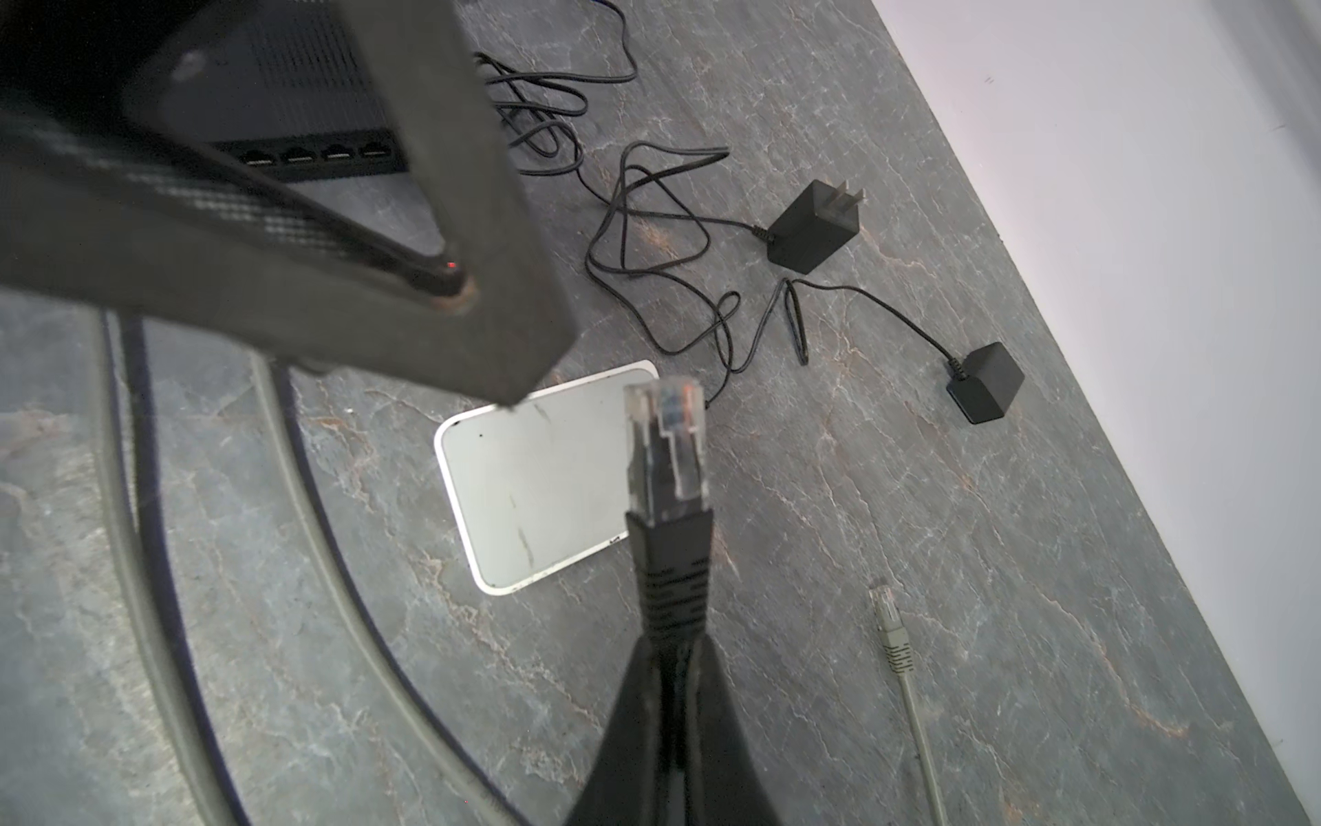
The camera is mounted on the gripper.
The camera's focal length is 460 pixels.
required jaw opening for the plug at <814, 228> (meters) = 0.039
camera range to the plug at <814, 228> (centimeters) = 27.9
